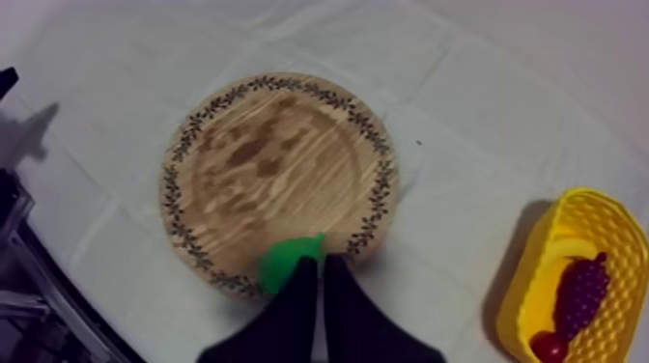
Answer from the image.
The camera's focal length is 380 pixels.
camera depth of the grapes @ [579, 295] (centimetres) ... 38
how much farther the board @ [270, 164] is than the basket @ [517, 281] (centimetres) ... 9
the basket @ [517, 281] / the small red fruit @ [550, 346] distance (centimetres) ... 10
the small red fruit @ [550, 346] depth (from camera) (centimetres) ... 36
foreground pick, the spot at [634, 287] vs the spot at [28, 242] ... spot at [634, 287]
the spot at [634, 287] to the board @ [270, 164] straight line (centimetres) ... 49
depth to the spot at [197, 44] (centimetres) ... 53
